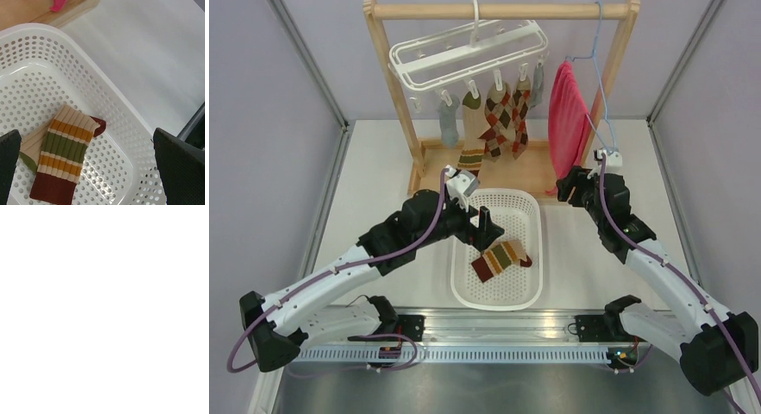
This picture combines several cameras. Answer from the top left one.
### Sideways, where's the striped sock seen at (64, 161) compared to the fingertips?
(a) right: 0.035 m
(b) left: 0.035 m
b

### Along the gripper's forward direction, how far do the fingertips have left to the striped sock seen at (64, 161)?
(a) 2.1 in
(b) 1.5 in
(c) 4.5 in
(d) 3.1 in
d

